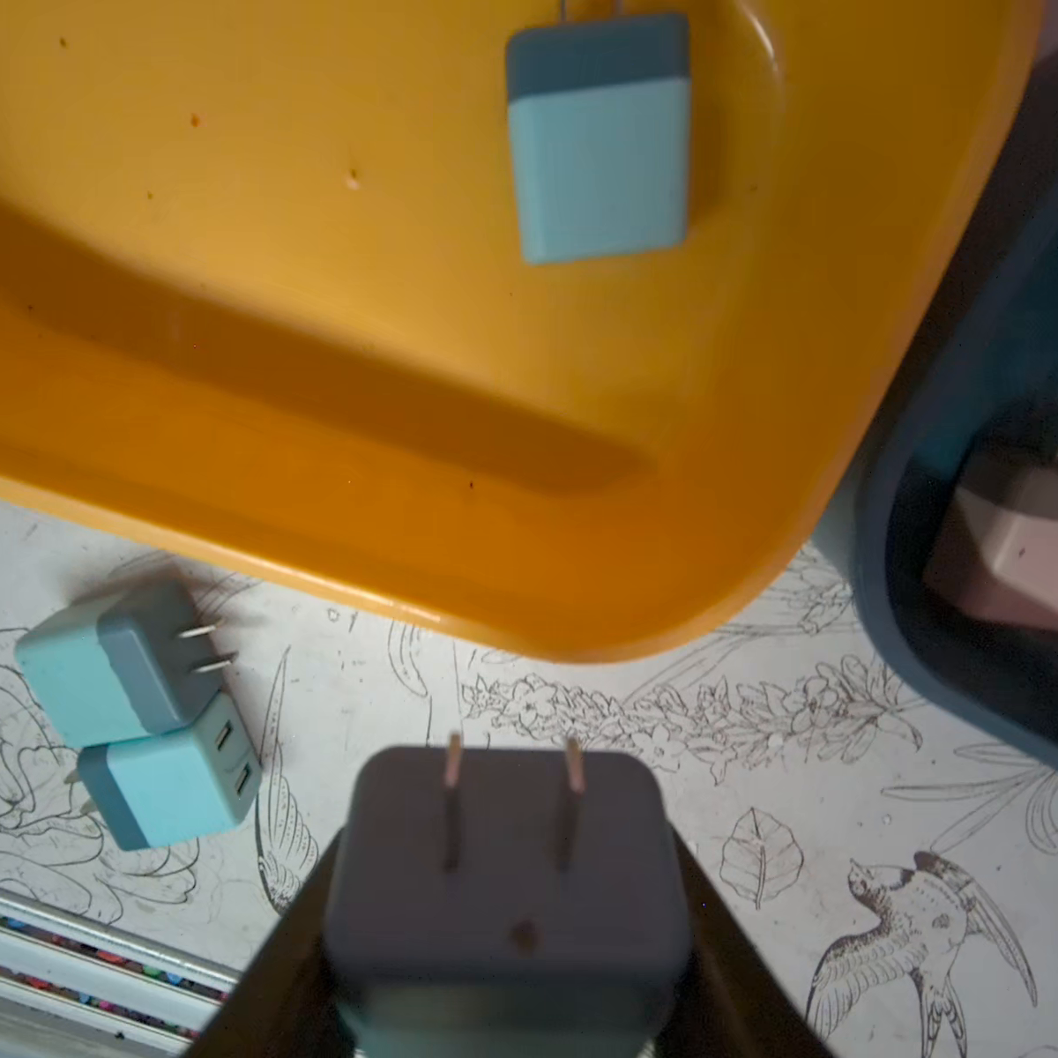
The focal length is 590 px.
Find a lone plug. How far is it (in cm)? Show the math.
Pixel: (595, 146)
Edge pixels: (510, 142), (689, 134)
Span in pixels = sqrt((689 - 510)**2 + (142 - 134)**2) = 179 px
Actual span ~ 4.1 cm
Distance = focal length * actual span / span in pixels = 590 * 4.1 / 179 = 13.5 cm
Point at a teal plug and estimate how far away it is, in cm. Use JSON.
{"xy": [504, 853], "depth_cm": 6.8}
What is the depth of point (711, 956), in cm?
6.7
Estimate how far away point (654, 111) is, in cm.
13.3
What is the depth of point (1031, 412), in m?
0.181
